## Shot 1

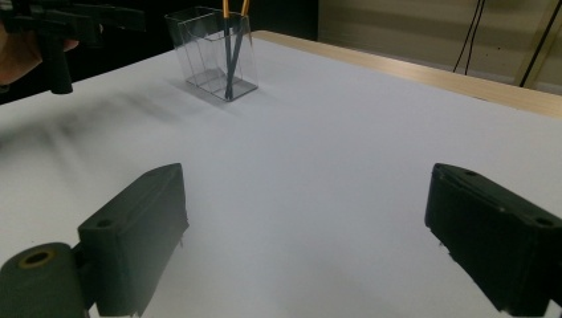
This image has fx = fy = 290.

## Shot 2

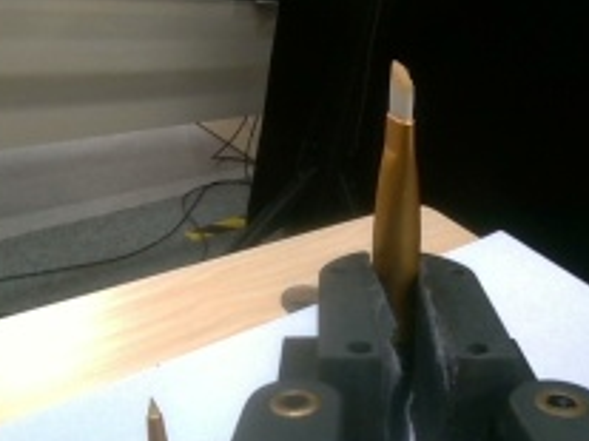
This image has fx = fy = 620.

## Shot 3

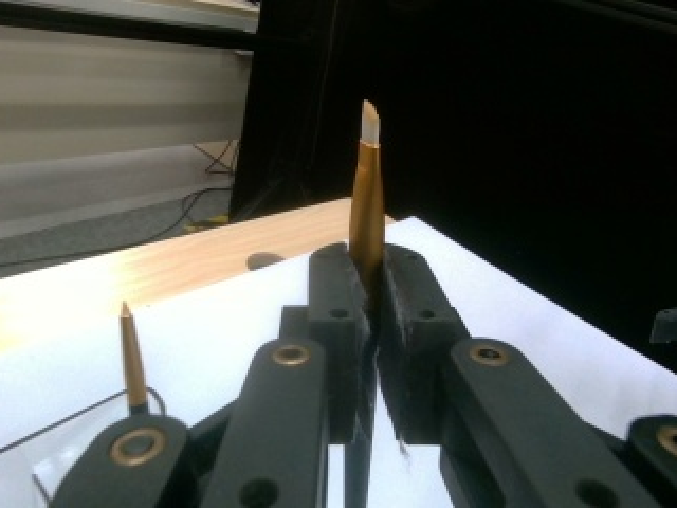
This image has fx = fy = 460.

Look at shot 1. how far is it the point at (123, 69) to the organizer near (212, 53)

28.3 centimetres

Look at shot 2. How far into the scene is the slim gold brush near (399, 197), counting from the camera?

9.5 centimetres

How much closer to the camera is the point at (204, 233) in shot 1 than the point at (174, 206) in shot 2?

168.5 centimetres

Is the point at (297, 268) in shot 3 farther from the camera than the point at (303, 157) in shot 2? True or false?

false

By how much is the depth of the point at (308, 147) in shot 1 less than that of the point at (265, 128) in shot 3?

111.6 centimetres

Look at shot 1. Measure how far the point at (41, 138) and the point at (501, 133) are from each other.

54.7 centimetres

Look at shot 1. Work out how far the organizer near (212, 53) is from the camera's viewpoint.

36.2 centimetres

